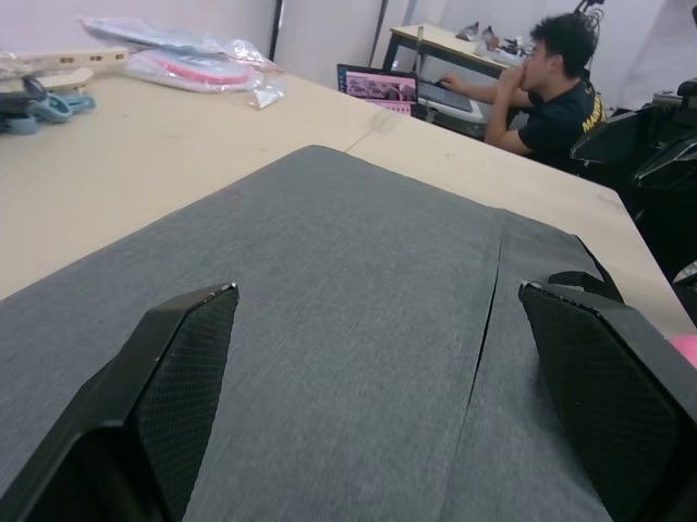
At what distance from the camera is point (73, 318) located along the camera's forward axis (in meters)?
0.210

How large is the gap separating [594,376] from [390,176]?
0.422 meters

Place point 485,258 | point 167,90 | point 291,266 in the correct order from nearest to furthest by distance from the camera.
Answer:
point 291,266 → point 485,258 → point 167,90

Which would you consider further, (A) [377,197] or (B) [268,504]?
(A) [377,197]

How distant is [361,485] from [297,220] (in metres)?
0.216

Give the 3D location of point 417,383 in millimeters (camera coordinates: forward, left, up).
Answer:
(218, -36, -64)

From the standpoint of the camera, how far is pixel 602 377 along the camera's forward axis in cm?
7.1

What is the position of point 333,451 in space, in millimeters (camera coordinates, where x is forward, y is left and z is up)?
(175, 5, -79)

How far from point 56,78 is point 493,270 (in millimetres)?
470

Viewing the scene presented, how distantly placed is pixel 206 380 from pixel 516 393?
195mm

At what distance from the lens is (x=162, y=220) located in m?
0.298

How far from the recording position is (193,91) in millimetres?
603

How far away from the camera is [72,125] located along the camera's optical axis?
0.430 metres

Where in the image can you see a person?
[550, 91]

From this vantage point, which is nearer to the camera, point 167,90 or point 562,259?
point 562,259

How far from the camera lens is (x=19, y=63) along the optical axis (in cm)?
44.1

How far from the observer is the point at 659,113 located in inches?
11.69

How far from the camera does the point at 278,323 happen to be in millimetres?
232
